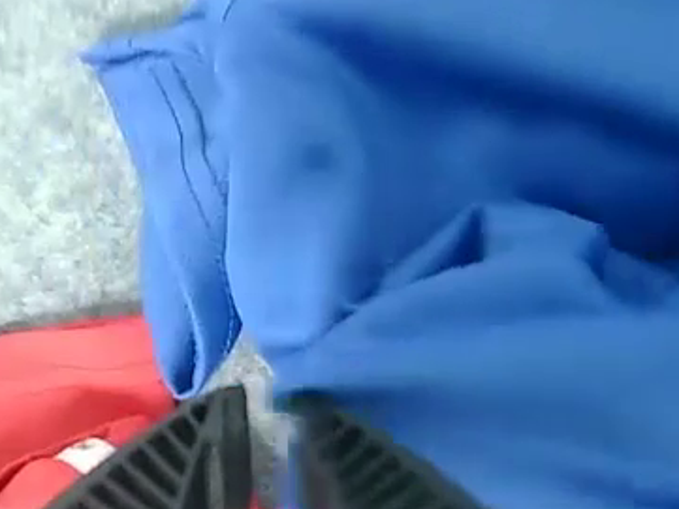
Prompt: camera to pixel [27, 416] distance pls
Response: 8.6 inches

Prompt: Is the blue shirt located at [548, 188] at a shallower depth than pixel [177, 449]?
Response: no

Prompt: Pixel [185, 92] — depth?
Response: 7.6 inches

